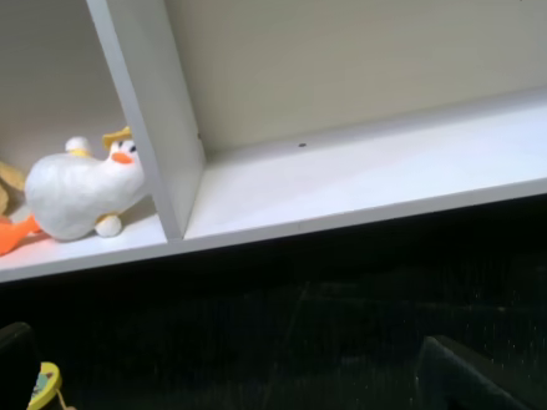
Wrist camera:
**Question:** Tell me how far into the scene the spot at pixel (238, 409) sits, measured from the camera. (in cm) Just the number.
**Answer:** 27.8

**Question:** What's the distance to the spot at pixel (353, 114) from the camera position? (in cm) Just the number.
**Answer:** 48.5

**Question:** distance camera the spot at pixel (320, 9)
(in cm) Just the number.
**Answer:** 42.9

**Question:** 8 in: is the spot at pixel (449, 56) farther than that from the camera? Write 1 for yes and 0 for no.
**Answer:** 1

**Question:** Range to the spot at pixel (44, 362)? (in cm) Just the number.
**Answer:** 34.3

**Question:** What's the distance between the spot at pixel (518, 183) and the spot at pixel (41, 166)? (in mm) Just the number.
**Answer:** 372

